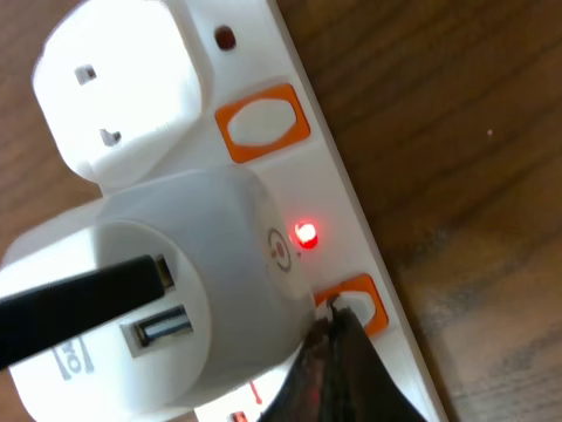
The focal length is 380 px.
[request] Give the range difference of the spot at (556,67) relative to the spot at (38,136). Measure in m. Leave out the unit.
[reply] -0.055
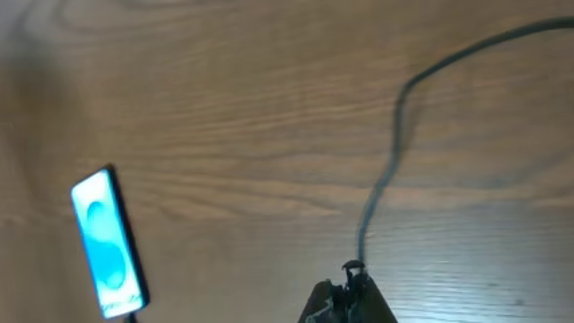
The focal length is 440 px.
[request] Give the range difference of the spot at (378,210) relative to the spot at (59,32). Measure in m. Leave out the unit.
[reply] -0.206
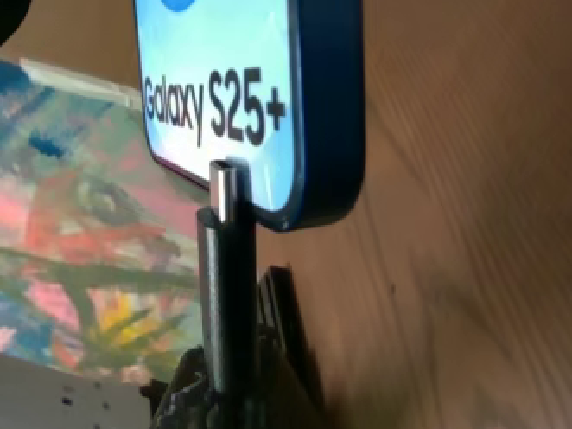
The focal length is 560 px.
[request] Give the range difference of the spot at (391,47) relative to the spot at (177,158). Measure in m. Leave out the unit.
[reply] 0.429
